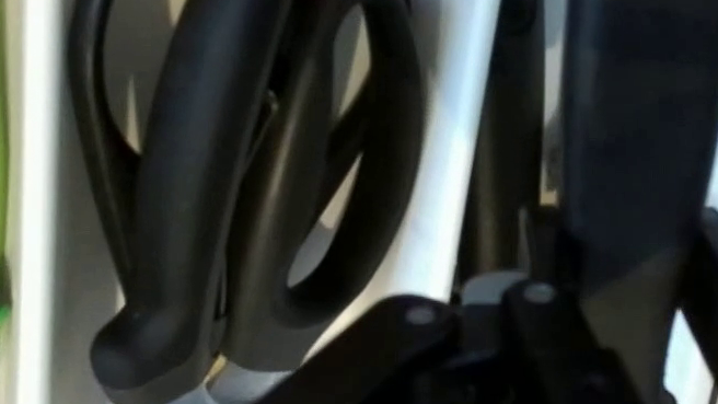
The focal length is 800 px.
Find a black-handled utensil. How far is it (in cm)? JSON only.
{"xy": [210, 202], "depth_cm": 16.5}
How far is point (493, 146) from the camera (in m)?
0.231
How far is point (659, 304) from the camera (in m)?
0.163
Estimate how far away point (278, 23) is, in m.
0.157
